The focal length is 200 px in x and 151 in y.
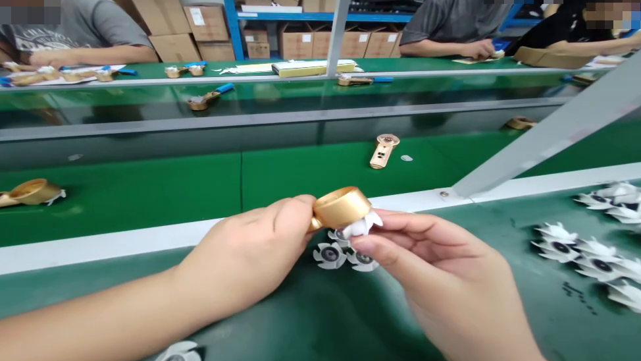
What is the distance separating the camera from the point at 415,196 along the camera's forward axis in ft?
1.12

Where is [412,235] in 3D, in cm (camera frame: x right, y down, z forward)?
(7.6, 6.1, 18.7)

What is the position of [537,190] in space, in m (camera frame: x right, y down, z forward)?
(0.356, 0.019, 0.382)

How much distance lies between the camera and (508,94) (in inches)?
69.98

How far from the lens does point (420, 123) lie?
63.61 inches

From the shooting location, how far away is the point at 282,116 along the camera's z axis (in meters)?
0.87

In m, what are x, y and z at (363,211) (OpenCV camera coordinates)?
(0.030, 0.029, 0.154)

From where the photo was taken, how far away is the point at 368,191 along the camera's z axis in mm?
359

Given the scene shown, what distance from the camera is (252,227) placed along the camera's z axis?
14.9 cm

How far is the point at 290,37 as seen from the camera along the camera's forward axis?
5.346 ft

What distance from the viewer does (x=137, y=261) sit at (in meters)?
0.21

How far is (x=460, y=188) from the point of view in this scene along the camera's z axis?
1.130ft
